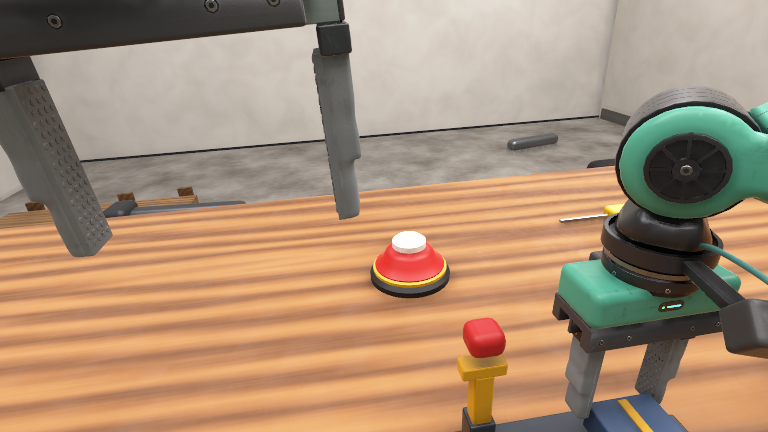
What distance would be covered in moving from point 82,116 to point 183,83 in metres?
1.086

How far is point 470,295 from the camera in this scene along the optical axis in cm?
56.4

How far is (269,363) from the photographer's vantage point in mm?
469

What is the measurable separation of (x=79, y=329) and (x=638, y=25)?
207.08 inches

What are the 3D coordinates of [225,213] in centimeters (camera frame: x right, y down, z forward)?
(-32.3, -0.5, 85.4)

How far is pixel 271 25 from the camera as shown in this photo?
0.481 ft

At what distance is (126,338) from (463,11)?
471.1cm

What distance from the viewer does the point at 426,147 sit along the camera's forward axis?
14.035 ft

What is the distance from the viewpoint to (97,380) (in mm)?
458

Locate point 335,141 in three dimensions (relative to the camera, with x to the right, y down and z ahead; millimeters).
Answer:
(-21, -32, 181)

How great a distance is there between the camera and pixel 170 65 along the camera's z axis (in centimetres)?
423.8

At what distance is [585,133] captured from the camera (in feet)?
14.635

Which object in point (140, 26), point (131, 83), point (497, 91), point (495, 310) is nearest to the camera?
point (140, 26)

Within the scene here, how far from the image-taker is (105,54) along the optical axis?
4.112 metres

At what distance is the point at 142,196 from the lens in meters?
3.402

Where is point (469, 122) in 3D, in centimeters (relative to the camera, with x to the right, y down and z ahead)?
(101.2, -110.7, 496.6)

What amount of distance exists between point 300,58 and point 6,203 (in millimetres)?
2861

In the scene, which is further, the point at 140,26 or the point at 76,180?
the point at 76,180

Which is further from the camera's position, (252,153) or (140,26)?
(252,153)

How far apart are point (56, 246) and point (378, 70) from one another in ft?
13.714

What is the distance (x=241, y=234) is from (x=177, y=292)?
0.181m

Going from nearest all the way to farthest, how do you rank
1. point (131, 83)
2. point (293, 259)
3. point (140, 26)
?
point (140, 26) → point (293, 259) → point (131, 83)

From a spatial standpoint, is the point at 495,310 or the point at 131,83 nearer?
the point at 495,310
